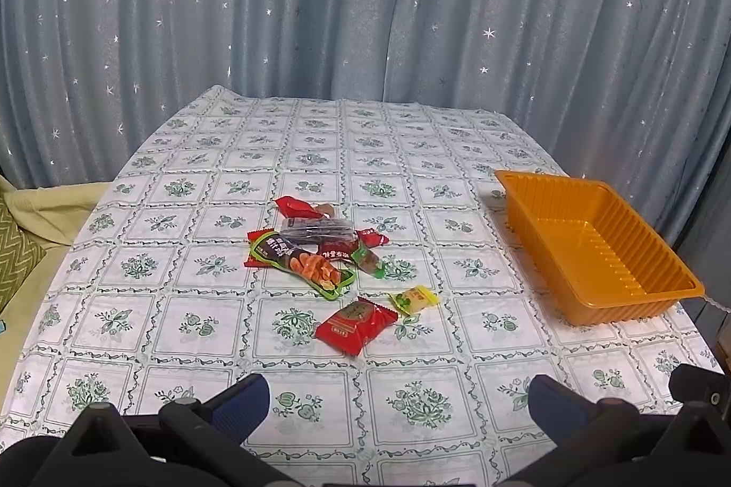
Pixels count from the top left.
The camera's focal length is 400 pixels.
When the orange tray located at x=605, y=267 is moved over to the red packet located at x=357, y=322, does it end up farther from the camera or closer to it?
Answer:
Closer.
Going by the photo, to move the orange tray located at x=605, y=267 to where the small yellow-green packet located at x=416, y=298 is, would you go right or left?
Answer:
Left.
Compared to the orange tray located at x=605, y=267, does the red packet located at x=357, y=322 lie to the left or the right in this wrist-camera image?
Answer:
Left.
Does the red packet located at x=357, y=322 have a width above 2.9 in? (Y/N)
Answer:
N.
